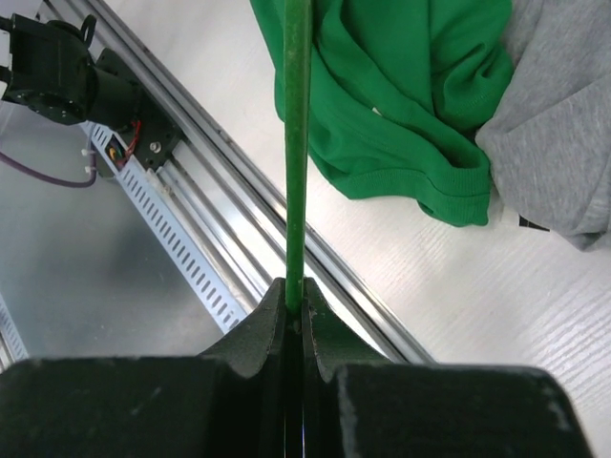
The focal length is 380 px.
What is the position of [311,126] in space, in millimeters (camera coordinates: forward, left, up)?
(333, -6, 94)

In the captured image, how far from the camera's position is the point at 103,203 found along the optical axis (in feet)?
1.70

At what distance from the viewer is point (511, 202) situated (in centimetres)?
24.6

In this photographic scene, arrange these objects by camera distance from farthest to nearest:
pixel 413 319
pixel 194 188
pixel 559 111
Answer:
pixel 194 188, pixel 413 319, pixel 559 111

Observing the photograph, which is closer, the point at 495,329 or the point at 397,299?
the point at 495,329

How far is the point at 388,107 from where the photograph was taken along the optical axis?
0.29 meters

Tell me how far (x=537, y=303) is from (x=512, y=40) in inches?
7.81

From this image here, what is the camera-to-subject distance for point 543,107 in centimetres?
24.1

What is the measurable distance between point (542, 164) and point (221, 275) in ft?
1.03

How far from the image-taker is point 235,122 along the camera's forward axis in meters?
0.41

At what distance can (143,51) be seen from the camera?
0.49 m

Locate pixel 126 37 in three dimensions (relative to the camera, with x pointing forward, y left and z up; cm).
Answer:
(50.4, 24.4, 26.5)

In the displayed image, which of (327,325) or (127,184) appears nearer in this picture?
(327,325)

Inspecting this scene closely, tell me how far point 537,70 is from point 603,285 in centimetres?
15.4

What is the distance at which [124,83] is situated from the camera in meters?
0.45

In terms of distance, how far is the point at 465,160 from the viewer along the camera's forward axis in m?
0.26

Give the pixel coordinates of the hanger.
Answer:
(296, 143)

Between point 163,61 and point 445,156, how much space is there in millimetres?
379
